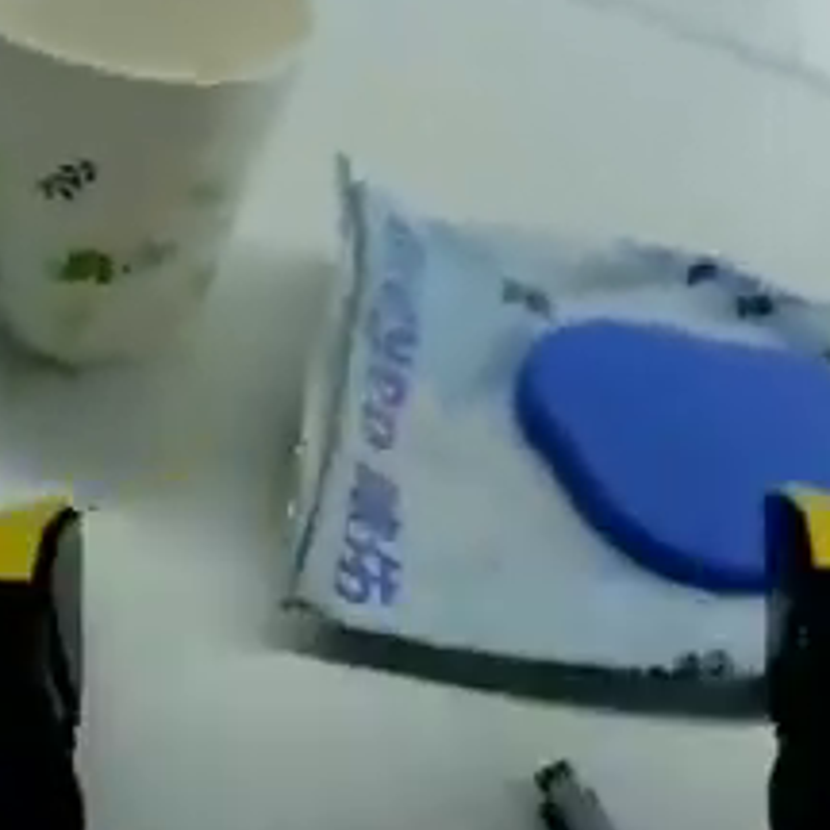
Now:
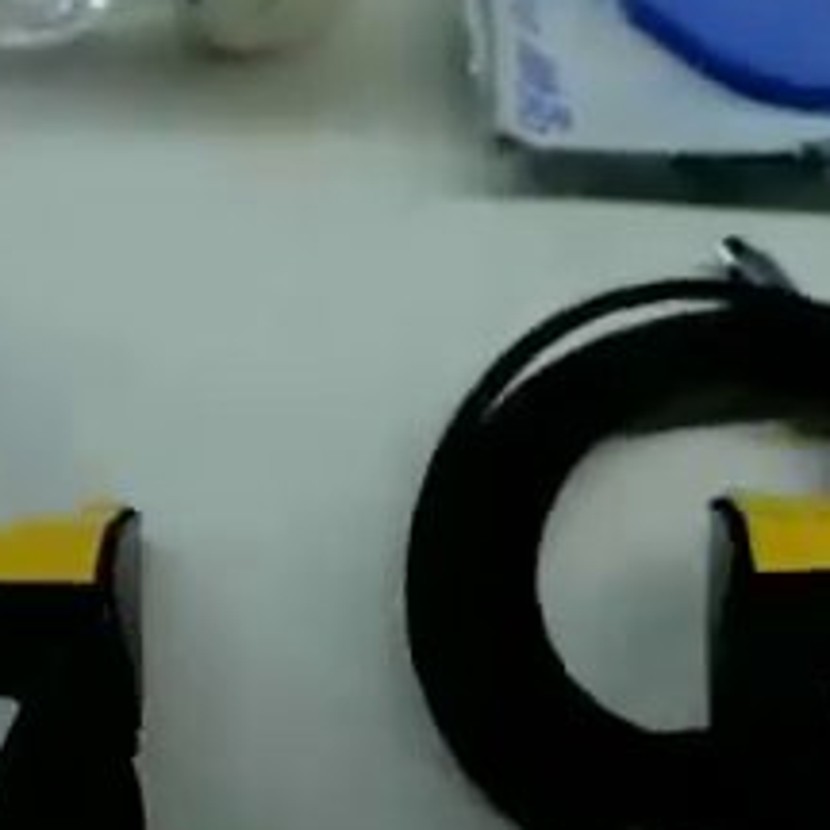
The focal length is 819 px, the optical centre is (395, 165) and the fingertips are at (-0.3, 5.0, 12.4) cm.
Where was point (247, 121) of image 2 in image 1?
[22, 460]
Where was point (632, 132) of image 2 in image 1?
[469, 613]
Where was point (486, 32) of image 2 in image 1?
[324, 443]
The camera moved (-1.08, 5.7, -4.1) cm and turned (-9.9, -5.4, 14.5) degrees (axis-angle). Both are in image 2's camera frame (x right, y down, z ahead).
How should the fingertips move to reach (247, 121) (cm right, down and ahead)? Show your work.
In image 1: (22, 460)
Lens distortion: too large to triangulate
Estimated depth ≈ 19.5 cm
Right of the camera = (x - centre x) · depth / focal length = (247 - 395) · 19.5 / 819 = -3.5 cm
Down from the camera = (y - centre y) · depth / focal length = (121 - 165) · 19.5 / 819 = -1.0 cm
From the fingertips = (right, down, depth) - fingertips = (-3.5, -1.0, 19.5) - (-0.3, 5.0, 12.4) = (-3.2, -6.0, 7.1) cm
Would closing now pinch that exact spot? no
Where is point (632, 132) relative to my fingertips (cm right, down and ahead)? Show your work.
In image 1: (469, 613)
Lens distortion: too large to triangulate
Estimated depth ≈ 18.2 cm
Right of the camera = (x - centre x) · depth / focal length = (632 - 395) · 18.2 / 819 = 5.3 cm
Down from the camera = (y - centre y) · depth / focal length = (132 - 165) · 18.2 / 819 = -0.7 cm
From the fingertips = (right, down, depth) - fingertips = (5.3, -0.7, 18.2) - (-0.3, 5.0, 12.4) = (5.6, -5.7, 5.8) cm
Would closing now pinch that exact spot? no
